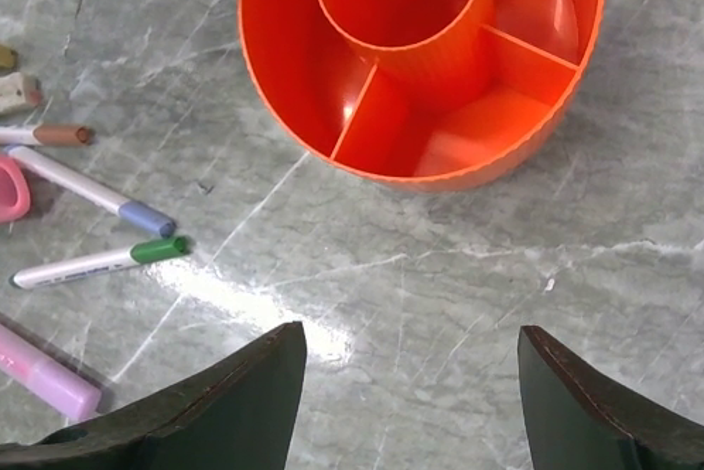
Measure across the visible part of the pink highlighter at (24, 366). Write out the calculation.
Real size ~ 2.3 cm
Endpoints: (16, 380), (37, 348)
Apparent size = sqrt((37 - 16)**2 + (380 - 348)**2) = 38 px
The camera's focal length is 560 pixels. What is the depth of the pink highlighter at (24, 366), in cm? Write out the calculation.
Depth = focal length * real size / apparent size = 560 * 2.3 / 38 = 33.9 cm
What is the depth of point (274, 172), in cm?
33.1
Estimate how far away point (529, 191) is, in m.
0.31
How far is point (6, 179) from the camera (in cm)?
33.7
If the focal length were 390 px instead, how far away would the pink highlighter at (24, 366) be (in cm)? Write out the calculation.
Depth = focal length * real size / apparent size = 390 * 2.3 / 38 = 23.6 cm
